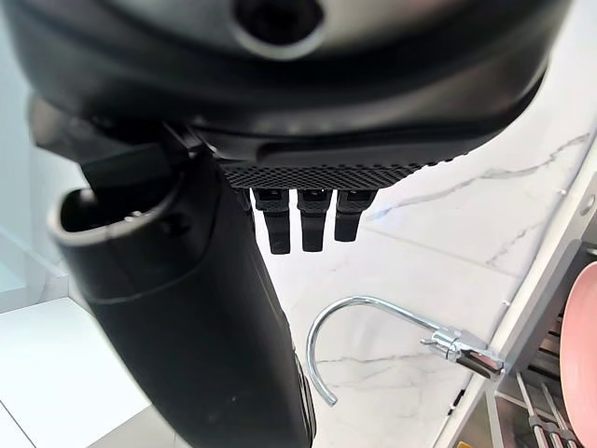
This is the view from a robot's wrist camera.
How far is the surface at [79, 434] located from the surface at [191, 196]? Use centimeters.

90.7 cm

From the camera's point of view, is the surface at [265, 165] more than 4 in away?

no

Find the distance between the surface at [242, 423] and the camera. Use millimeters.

72 mm

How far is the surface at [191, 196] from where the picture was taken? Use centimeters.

5.2 cm

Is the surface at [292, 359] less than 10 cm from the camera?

yes

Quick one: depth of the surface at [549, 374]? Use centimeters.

35.9 cm

